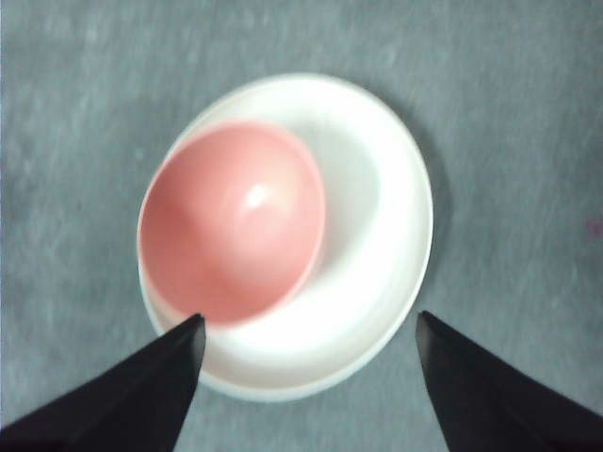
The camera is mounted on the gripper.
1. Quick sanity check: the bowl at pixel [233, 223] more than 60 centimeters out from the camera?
no
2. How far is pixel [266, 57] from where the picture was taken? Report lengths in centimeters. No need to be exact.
approximately 34 centimeters
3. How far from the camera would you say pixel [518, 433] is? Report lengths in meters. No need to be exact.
approximately 0.07 meters
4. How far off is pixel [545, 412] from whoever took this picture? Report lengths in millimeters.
approximately 72 millimeters
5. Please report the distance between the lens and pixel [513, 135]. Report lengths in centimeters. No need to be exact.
approximately 26 centimeters
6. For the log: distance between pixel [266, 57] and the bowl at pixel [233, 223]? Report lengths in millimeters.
approximately 137 millimeters
